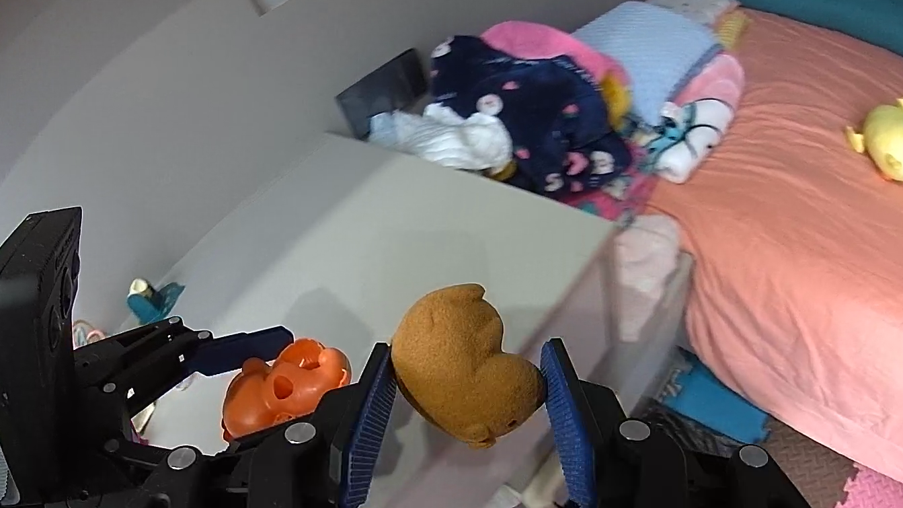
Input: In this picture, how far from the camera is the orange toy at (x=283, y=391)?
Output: Roughly 155 millimeters
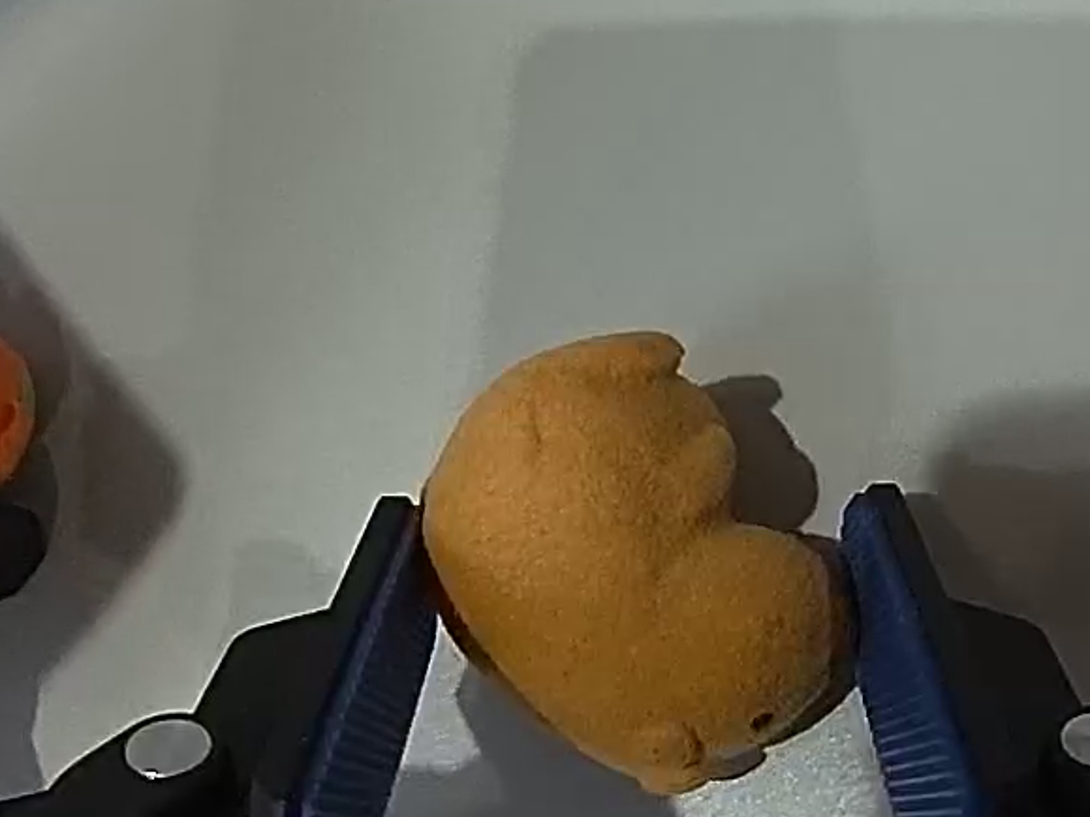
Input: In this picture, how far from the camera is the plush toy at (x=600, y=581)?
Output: Roughly 97 millimeters
